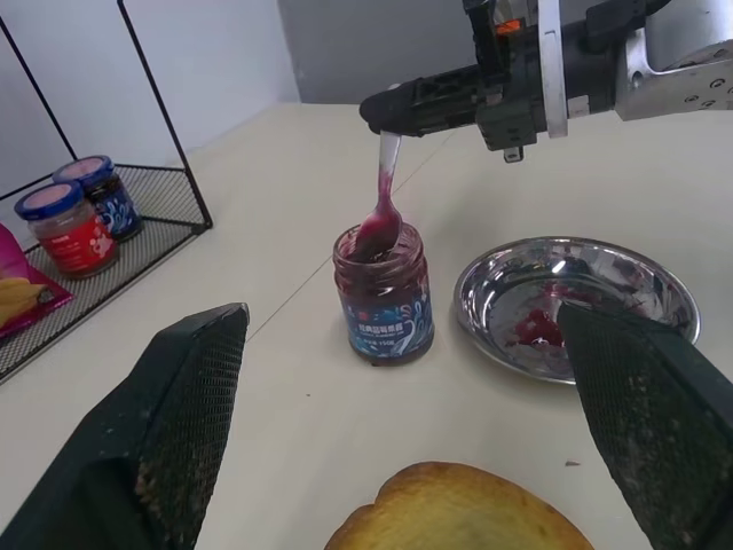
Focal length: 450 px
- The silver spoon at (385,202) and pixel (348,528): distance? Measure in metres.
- Taking depth into account, the silver spoon at (385,202) and pixel (348,528) are 0.16 m apart.
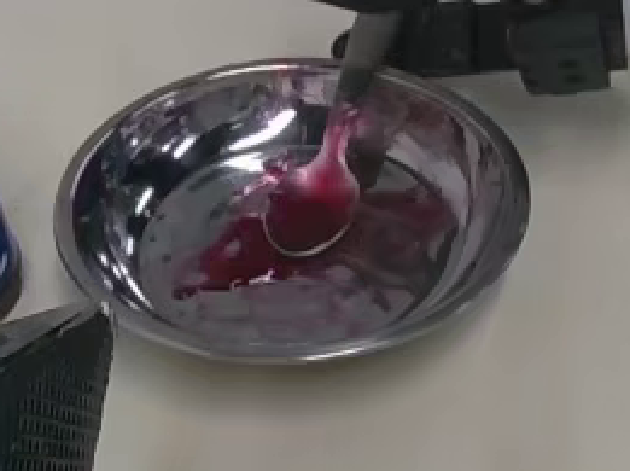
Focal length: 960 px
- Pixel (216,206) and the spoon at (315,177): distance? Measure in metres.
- Taking depth into account, pixel (216,206) and the spoon at (315,177) are 0.03 m apart.
